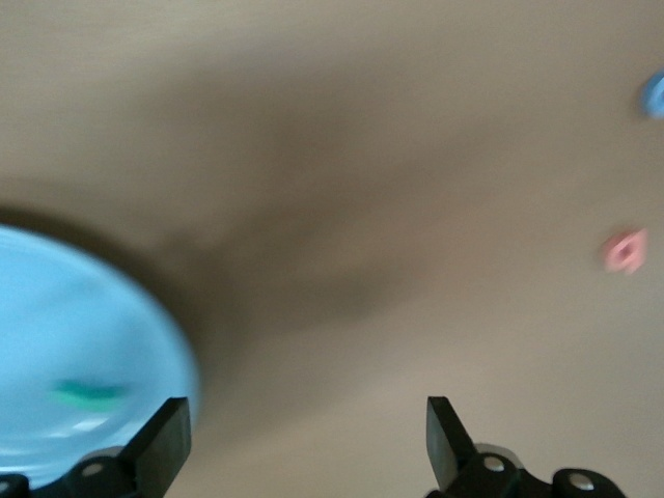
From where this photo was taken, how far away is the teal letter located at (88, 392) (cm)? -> Looks like 22.9cm.
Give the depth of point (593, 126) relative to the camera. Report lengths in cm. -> Around 23.7cm.
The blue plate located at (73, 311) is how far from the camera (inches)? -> The depth is 8.1in.
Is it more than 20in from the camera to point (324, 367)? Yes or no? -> no
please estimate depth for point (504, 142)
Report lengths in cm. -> Around 22.8cm.
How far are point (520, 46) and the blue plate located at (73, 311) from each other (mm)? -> Around 269mm.
